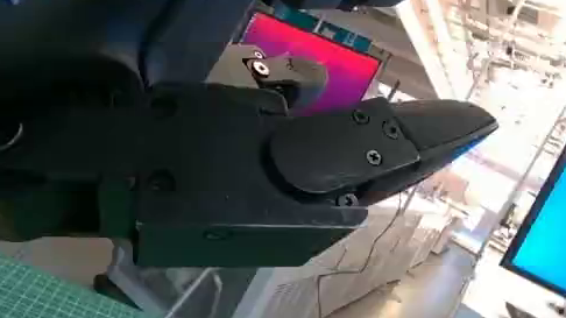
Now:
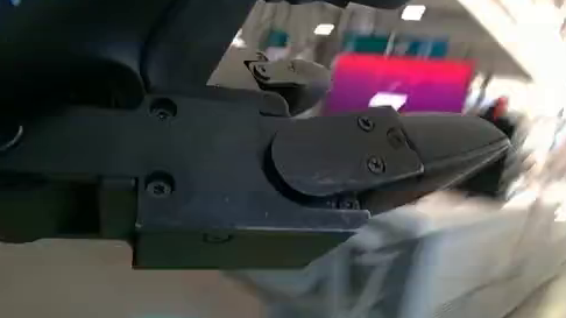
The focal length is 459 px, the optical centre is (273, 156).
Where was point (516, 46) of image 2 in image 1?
[429, 63]
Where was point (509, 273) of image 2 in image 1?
[363, 265]
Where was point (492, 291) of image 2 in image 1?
[343, 279]
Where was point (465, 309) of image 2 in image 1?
[314, 290]
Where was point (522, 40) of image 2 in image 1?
[436, 59]
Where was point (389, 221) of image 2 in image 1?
hidden
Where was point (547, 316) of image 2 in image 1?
[386, 310]
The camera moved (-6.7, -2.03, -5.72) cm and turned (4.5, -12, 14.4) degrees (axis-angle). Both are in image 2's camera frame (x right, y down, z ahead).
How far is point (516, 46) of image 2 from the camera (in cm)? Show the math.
In image 1: (429, 63)
Lens distortion: small
Corrected for the turn = (429, 63) rotated by (-4.5, 12, -14.4) degrees = (514, 42)
Shift in y = 42 - 46 = -4 px, too small to triangulate
Depth ≈ 419.4 cm
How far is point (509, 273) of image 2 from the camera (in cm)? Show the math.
In image 1: (363, 265)
Lens distortion: small
Corrected for the turn = (363, 265) rotated by (-4.5, 12, -14.4) degrees = (503, 272)
Shift in x = 503 - 509 = -6 px, too small to triangulate
Depth ≈ 226.0 cm
